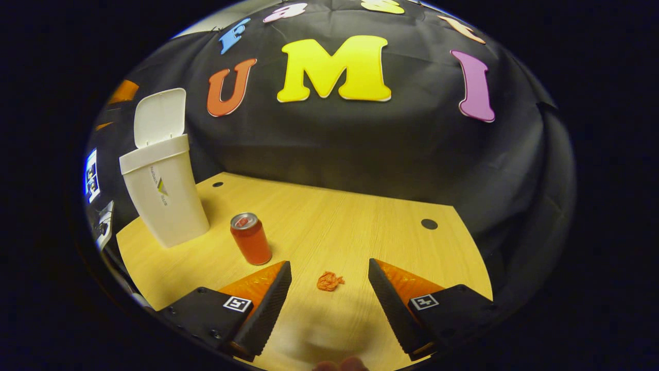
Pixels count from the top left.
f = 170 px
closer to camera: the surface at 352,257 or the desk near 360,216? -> surface at 352,257
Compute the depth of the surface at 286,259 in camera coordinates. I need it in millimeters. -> 305
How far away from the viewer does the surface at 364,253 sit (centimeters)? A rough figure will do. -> 33
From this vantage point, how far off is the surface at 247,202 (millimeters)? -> 504
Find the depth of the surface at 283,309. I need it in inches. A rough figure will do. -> 8
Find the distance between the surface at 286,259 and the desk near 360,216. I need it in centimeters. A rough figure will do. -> 24
